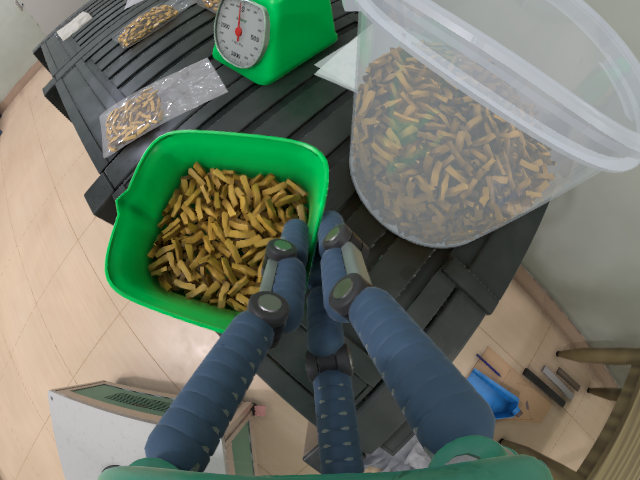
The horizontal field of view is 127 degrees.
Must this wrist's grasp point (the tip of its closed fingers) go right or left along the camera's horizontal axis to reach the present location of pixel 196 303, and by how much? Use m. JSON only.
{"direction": "left", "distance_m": 0.082}

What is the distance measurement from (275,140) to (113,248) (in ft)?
0.436

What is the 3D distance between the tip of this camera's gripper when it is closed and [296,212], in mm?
47

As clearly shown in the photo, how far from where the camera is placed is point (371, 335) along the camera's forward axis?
7.3 centimetres

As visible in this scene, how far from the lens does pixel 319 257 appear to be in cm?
16.2

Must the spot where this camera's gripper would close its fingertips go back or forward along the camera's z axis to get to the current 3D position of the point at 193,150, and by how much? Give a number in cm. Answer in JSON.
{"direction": "forward", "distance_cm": 2.8}

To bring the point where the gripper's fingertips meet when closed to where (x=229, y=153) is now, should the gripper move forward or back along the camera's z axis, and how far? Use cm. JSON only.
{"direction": "forward", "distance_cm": 2.6}

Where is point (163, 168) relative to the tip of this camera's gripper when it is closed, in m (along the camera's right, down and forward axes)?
(-0.118, -0.057, 0.027)

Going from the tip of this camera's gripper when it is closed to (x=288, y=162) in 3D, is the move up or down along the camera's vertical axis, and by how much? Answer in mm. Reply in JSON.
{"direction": "up", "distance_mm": 54}

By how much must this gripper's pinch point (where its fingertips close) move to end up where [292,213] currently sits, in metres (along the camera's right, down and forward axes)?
(-0.017, -0.020, 0.033)

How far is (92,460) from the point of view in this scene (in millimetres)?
404

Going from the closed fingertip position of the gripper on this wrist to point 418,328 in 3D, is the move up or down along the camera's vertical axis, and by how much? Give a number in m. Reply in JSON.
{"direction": "down", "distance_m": 0.021}

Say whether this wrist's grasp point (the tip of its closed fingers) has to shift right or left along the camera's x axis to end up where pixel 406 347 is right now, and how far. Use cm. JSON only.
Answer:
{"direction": "right", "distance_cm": 2.2}

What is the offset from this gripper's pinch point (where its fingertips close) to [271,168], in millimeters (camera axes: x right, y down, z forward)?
(-32, -53, 33)

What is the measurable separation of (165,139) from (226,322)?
0.139 metres

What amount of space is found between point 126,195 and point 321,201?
139 mm

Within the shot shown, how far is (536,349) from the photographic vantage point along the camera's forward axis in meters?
0.768

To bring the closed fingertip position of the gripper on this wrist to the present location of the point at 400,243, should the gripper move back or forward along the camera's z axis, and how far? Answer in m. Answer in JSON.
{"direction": "forward", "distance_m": 0.071}

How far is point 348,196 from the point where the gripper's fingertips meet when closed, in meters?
0.096

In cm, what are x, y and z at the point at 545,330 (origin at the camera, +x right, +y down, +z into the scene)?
(81.5, 32.7, 78.4)
